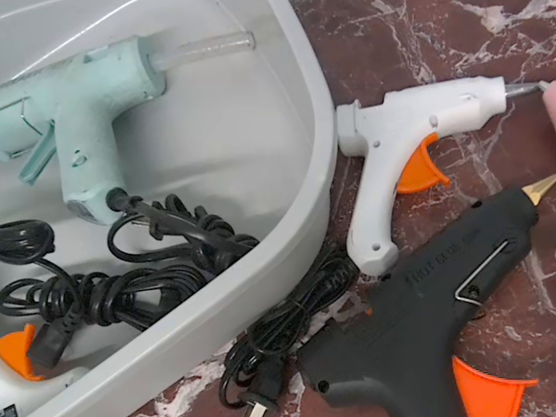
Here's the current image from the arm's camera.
The 3D distance between the spot at pixel 78,29 and the black gun at 420,350 comes to thirty-six centimetres.
In the comparison between the black gun at 420,350 and the spot at pixel 280,35, the closer to the camera is the black gun at 420,350.
When the spot at pixel 78,29 and the spot at pixel 470,165 are compared by camera distance, the farther is the spot at pixel 78,29.
From the viewpoint of this photo, the spot at pixel 483,363 is twenty-seven centimetres away.
The distance from the camera to the spot at pixel 260,109 is thirty-nine centimetres.
